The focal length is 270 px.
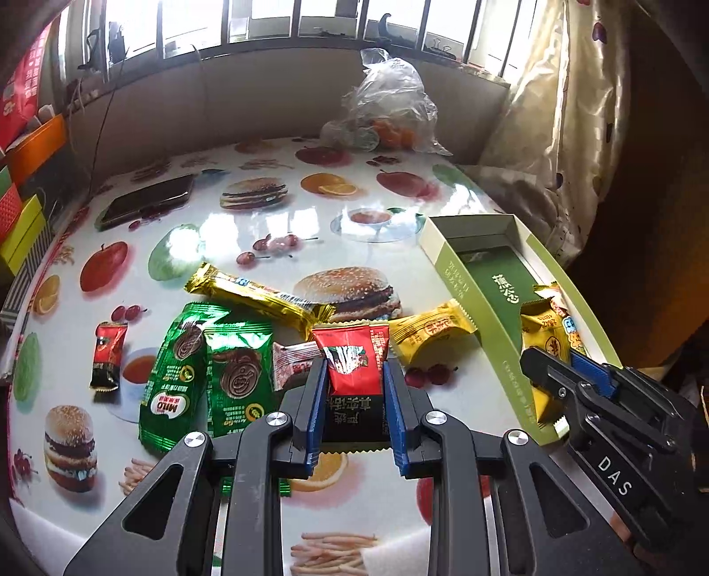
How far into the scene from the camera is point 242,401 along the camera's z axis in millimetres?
161

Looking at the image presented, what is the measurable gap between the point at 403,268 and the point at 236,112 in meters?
0.473

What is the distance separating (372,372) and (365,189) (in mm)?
304

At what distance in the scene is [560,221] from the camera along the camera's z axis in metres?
0.524

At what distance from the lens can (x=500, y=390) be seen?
0.197 meters

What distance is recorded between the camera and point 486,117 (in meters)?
0.569

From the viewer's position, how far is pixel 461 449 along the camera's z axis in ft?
0.205

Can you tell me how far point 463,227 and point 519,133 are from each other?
1.800ft

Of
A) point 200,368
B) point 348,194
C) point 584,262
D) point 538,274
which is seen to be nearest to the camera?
point 200,368

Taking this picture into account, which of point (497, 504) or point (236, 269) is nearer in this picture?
point (497, 504)

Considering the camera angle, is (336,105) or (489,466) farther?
(336,105)

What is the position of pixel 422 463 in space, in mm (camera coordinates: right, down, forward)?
(19, 46, 64)

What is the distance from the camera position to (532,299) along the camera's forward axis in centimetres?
26.1

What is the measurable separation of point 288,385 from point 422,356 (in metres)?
0.107

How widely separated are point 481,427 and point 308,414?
6.41 inches

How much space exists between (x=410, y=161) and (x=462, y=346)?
0.365 metres

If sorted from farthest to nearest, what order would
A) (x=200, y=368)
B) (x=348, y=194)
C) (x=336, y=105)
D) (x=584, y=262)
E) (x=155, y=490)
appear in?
1. (x=584, y=262)
2. (x=336, y=105)
3. (x=348, y=194)
4. (x=200, y=368)
5. (x=155, y=490)

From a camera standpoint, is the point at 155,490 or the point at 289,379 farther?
the point at 289,379

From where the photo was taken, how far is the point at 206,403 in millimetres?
167

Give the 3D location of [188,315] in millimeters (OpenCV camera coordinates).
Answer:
(-137, 15, 198)

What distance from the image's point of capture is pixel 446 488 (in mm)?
50

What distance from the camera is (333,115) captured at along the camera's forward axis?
492 mm

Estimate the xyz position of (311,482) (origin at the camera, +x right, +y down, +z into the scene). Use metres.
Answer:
(-0.027, 0.119, 0.146)
